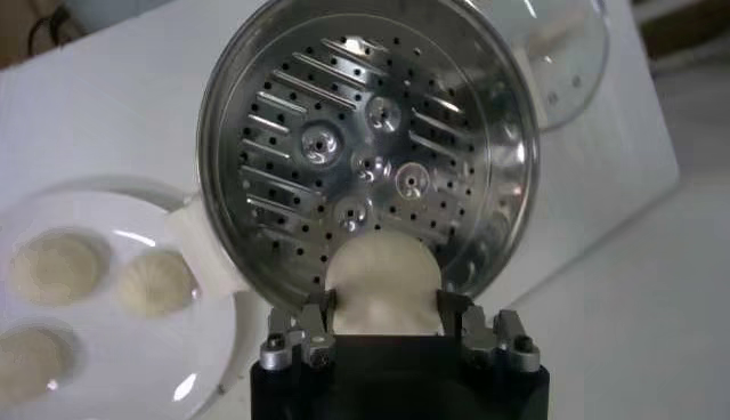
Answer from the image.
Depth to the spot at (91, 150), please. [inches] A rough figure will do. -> Depth: 17 in.
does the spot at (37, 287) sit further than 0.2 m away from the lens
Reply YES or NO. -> YES
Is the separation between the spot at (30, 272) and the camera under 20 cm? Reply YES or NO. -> NO
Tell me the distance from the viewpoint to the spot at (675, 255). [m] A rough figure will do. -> The spot at (675, 255) sits about 0.56 m away.
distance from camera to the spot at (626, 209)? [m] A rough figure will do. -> 0.65 m, roughly.
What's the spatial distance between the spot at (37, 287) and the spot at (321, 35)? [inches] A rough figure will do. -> roughly 17 in
